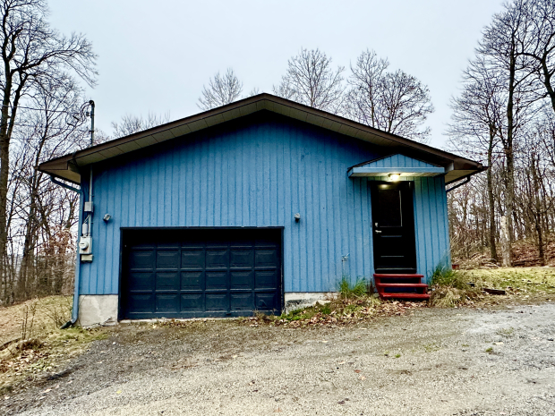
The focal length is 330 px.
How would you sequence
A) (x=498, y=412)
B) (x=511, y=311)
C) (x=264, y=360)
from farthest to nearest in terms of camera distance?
(x=511, y=311), (x=264, y=360), (x=498, y=412)

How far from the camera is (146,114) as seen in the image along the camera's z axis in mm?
19875

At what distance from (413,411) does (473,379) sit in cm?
89

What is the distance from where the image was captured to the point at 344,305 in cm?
613

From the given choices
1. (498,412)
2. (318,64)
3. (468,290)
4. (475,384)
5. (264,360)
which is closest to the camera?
(498,412)

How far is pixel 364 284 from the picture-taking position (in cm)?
656

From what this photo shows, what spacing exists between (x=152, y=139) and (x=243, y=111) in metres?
1.89

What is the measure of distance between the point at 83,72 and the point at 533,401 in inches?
557

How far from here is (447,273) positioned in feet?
21.6

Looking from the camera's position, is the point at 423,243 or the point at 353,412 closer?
the point at 353,412

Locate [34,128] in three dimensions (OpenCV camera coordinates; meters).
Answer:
(-9.59, -3.14, 13.14)

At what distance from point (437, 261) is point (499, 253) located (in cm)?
1011

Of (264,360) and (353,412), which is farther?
(264,360)

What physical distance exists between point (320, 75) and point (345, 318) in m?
14.1

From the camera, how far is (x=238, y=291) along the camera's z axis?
6.75 m

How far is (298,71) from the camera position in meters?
17.0

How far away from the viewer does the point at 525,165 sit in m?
14.5

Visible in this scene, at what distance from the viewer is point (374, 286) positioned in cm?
660

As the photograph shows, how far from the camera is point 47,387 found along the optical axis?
3547mm

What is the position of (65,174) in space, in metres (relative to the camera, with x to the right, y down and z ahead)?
(-4.29, -0.69, 6.75)

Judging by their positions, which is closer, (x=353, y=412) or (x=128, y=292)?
(x=353, y=412)

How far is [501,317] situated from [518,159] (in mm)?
11799

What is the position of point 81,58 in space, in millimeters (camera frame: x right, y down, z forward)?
(-6906, -5279, 11758)
